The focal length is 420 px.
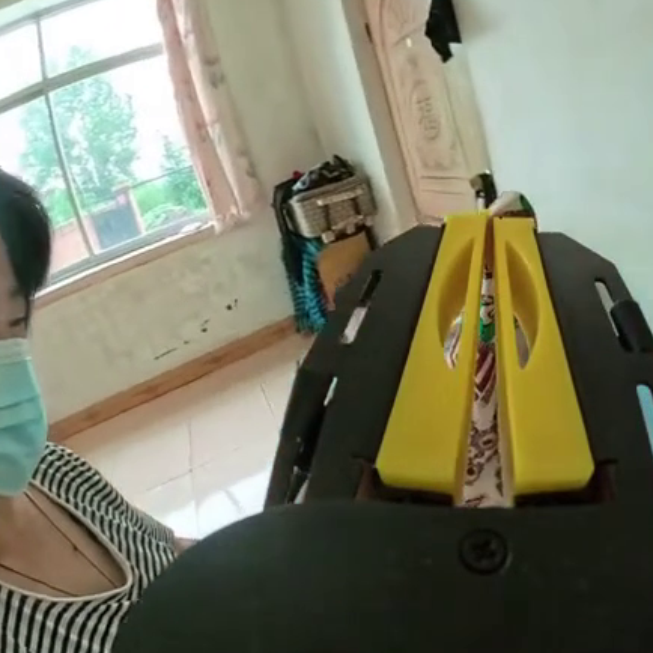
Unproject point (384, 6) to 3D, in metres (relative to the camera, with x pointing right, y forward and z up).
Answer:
(0.165, 1.607, 1.459)

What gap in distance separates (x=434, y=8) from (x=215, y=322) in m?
2.665

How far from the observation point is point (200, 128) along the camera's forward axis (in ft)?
8.930

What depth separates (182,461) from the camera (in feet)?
8.402

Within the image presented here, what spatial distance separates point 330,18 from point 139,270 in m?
2.117

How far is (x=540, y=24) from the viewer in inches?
32.28

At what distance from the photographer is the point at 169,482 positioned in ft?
7.978

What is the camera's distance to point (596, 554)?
1.73 inches

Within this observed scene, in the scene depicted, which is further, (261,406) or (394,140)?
(261,406)

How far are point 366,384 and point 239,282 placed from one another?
321.8cm

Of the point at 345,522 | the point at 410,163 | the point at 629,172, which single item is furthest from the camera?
the point at 410,163

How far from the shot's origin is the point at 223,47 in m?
2.583

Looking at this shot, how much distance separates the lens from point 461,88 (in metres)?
1.336

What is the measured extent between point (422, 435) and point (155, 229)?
3373 millimetres

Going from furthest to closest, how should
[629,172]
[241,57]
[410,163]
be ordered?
[241,57] > [410,163] > [629,172]

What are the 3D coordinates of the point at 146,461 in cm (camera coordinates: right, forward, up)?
(-118.5, 269.4, -87.1)

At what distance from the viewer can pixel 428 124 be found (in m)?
1.696

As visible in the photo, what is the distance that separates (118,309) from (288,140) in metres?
1.739

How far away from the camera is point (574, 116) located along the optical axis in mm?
877

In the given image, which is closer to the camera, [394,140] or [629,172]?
[629,172]

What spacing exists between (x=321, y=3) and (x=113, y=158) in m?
1.852

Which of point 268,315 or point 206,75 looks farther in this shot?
point 268,315

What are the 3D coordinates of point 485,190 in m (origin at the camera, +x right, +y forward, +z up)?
(0.568, 1.418, 0.495)
